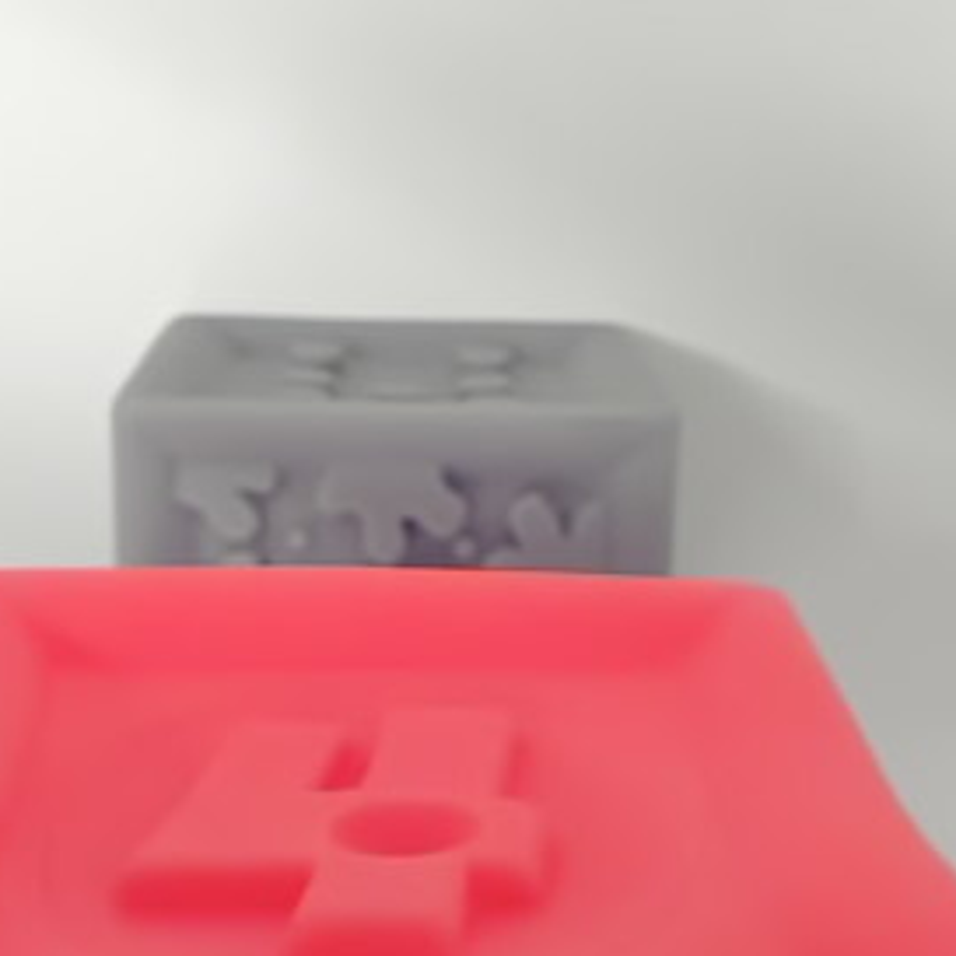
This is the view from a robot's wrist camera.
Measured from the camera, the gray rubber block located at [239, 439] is 17 cm away.
